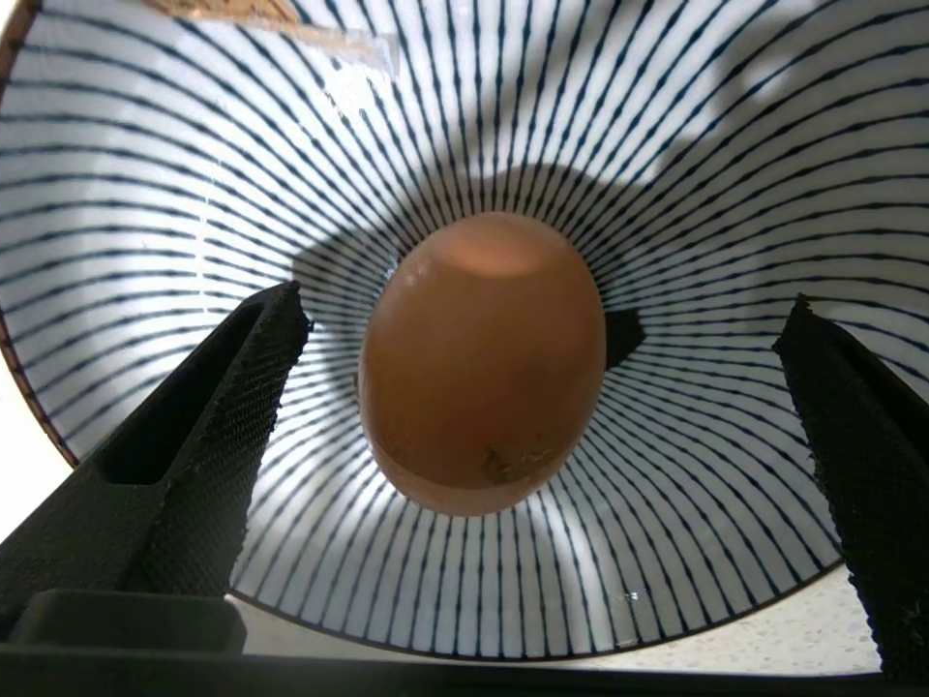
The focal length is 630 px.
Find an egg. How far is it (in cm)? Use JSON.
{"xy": [481, 363], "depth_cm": 10.4}
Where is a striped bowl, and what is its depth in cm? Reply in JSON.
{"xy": [828, 193], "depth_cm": 11.3}
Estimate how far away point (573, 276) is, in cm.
10.7
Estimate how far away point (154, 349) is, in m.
0.138
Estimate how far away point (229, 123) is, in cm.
11.5
